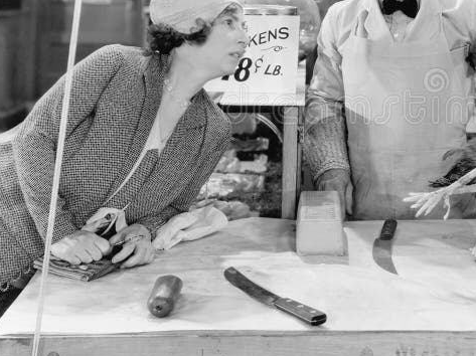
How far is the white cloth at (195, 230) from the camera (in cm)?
210.0
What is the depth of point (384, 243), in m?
2.021
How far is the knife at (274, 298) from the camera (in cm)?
167.9
